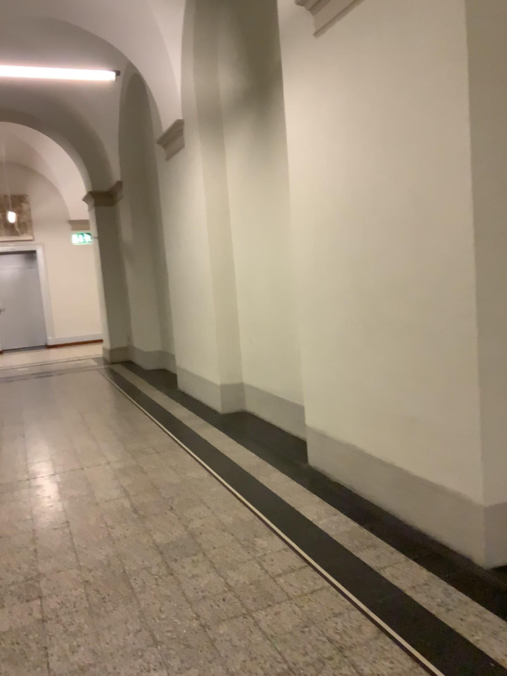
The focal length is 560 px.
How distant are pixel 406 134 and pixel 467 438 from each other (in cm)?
148

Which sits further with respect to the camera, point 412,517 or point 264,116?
point 264,116

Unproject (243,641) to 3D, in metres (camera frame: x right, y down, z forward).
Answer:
(-0.04, 1.21, 2.19)

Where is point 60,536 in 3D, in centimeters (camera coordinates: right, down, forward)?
(-109, 117, 321)

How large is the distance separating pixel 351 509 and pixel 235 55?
3791 millimetres

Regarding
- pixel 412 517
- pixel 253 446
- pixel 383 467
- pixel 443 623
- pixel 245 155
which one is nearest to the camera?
pixel 443 623

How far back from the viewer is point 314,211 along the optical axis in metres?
3.63

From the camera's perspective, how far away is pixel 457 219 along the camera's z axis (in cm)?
249

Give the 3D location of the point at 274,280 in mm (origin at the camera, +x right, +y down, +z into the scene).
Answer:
(196, -447, 4969)

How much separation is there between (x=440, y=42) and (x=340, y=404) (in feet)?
6.83

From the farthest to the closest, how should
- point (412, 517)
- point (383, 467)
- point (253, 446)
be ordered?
point (253, 446), point (383, 467), point (412, 517)

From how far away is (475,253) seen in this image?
2.43 m

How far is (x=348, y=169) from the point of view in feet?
10.6

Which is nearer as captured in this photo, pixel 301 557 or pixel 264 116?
pixel 301 557

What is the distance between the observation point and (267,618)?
2318 millimetres

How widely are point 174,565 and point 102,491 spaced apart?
122 cm

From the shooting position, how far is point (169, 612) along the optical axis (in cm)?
240

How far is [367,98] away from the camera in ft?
9.84

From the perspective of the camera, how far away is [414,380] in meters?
2.90

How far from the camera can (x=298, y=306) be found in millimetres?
4031

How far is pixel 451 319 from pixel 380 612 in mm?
1299

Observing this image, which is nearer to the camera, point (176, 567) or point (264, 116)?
point (176, 567)

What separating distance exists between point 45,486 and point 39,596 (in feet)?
5.00
